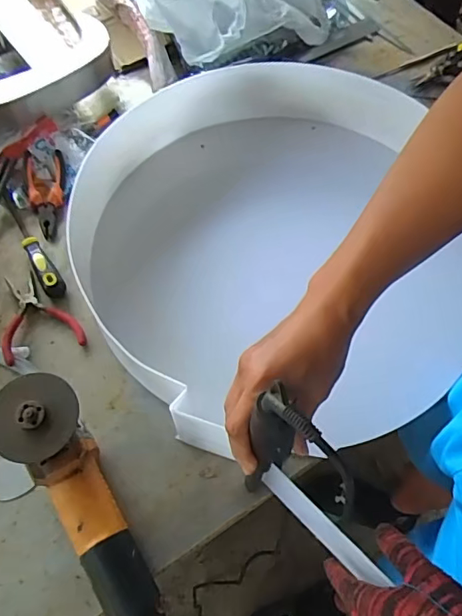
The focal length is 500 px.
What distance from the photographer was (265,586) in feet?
3.86

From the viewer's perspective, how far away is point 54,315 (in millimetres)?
690

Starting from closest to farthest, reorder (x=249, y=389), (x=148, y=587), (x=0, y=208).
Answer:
1. (x=249, y=389)
2. (x=148, y=587)
3. (x=0, y=208)

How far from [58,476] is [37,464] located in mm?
25

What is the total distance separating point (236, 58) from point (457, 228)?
66.3cm

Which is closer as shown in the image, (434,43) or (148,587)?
(148,587)

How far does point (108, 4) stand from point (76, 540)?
0.92 m

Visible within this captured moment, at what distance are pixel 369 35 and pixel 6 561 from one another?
106.5 centimetres

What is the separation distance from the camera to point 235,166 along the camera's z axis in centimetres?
89.8

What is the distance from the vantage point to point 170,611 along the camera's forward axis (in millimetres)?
1162

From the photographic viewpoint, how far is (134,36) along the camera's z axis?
3.092 feet

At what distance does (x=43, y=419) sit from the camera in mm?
529

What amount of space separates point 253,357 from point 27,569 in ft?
1.19

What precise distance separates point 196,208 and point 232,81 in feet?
0.74

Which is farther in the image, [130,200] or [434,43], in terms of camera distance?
[434,43]

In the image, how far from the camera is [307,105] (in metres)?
0.84

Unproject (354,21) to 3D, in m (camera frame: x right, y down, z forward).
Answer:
(0.246, -0.570, 1.016)

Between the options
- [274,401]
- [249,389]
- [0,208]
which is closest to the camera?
[274,401]

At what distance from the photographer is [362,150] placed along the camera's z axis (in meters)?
0.89

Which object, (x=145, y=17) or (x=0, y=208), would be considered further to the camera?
(x=145, y=17)

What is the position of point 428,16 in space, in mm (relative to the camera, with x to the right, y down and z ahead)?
(397, -585, 1021)

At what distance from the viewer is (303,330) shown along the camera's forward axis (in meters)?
0.41

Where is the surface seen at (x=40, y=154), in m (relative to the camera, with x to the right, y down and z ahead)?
(-0.303, -0.245, 0.815)
